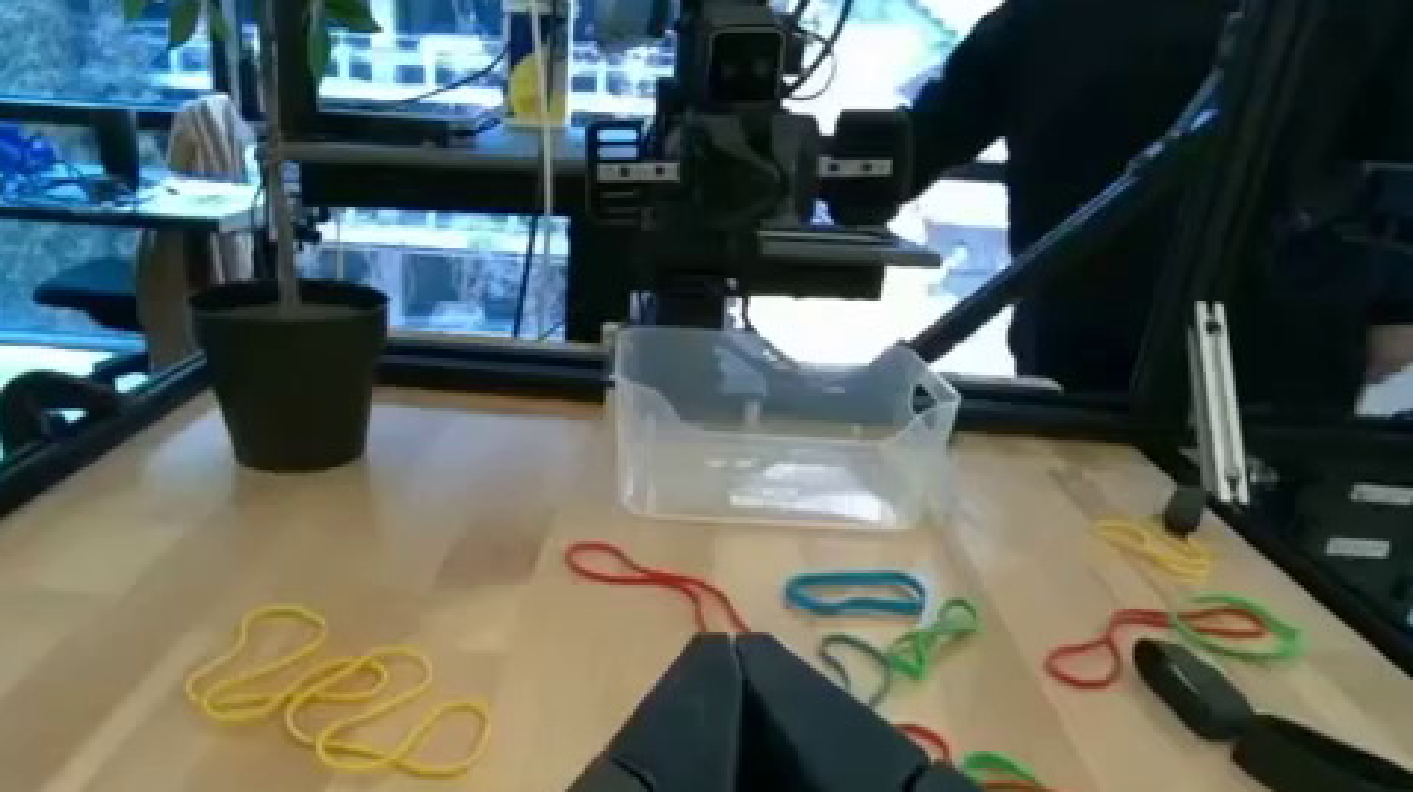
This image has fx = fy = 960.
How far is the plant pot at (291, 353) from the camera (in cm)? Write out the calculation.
True size ≈ 9.3 cm
Edge pixels: (211, 376), (373, 376)
Size in the image = 373 - 211 = 162 px
Depth = focal length · true size / size in the image = 960 · 9.3 / 162 = 55.1 cm
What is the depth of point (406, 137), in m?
1.198
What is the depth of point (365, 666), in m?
0.404
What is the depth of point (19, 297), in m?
3.476
